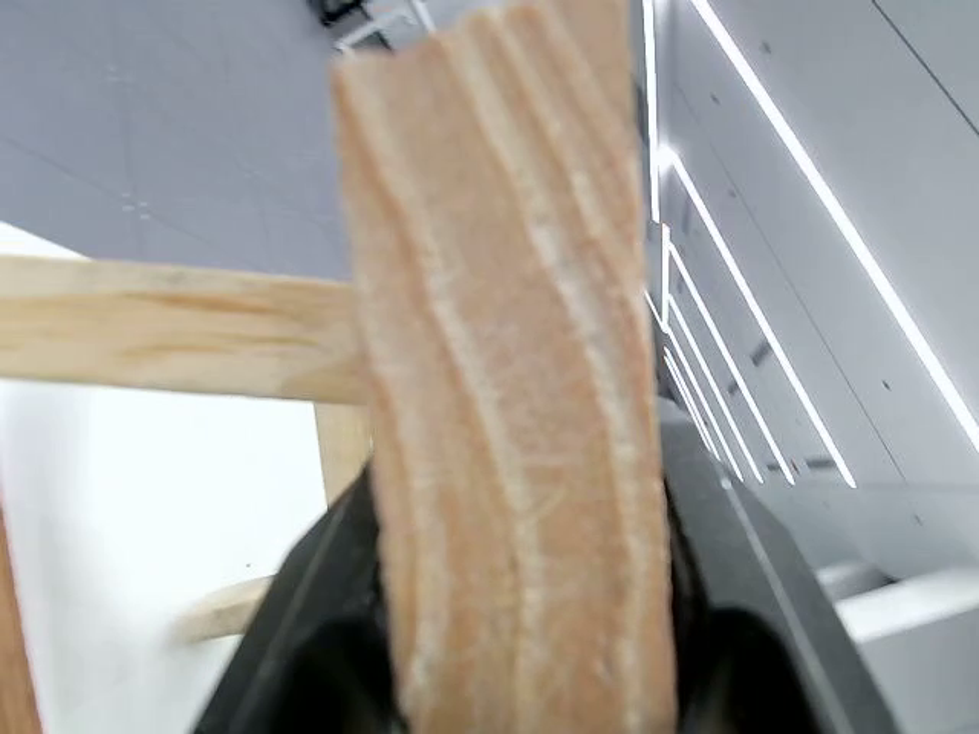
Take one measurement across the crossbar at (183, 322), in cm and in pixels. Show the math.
Actual size ≈ 2.5 cm
Edge pixels: (178, 390), (188, 268)
Apparent size = √((188 − 178)² + (390 − 268)²) = 122 px
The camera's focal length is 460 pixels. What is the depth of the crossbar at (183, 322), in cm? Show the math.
Distance = focal length × actual size ÷ apparent size = 460 × 2.5 ÷ 122 = 9.4 cm
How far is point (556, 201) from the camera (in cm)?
6.0
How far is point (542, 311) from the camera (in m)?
0.059
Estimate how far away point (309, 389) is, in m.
0.093
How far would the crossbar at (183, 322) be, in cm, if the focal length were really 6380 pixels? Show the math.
Distance = focal length × actual size ÷ apparent size = 6380 × 2.5 ÷ 122 = 130.7 cm
